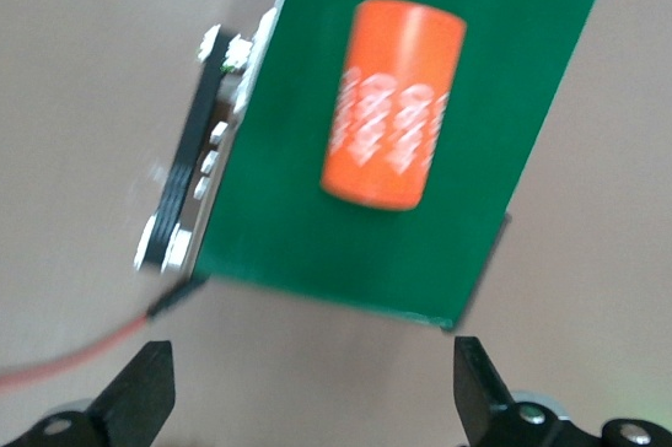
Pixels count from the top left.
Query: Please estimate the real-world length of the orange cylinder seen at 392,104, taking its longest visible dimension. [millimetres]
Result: 91 millimeters
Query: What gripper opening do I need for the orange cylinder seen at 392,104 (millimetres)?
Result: 49 millimeters
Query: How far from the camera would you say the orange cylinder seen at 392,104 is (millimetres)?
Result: 207 millimeters
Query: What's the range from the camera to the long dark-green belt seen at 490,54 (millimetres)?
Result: 232 millimeters
